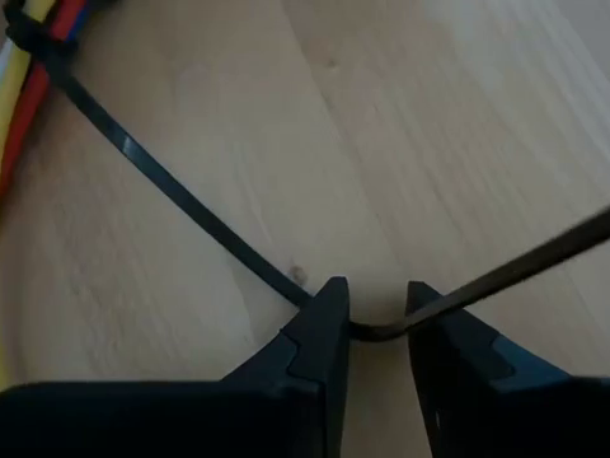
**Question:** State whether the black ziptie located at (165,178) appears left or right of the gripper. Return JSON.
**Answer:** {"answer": "left"}

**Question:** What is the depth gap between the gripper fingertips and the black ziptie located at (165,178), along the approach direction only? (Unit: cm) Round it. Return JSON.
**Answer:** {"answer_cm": 2}

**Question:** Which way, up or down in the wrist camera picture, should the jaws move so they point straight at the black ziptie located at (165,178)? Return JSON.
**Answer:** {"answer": "up"}

